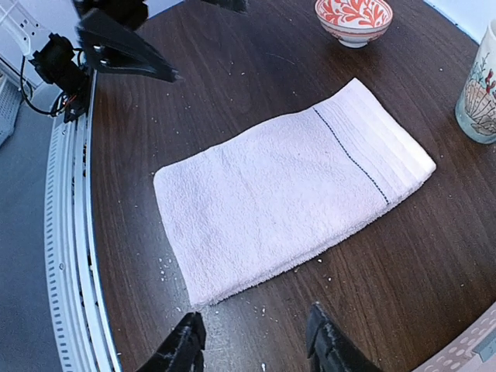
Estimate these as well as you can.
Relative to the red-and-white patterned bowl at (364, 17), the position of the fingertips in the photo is lower.
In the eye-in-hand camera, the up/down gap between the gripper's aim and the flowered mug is 8.5cm up.
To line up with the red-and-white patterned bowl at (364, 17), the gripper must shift right.
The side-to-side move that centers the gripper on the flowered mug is 25.1cm right.
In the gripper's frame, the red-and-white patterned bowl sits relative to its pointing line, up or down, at 19.7cm up.
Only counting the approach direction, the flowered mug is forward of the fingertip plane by 17.0cm.
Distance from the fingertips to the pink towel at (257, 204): 19.1cm.
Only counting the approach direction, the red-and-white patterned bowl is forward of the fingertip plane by 35.1cm.
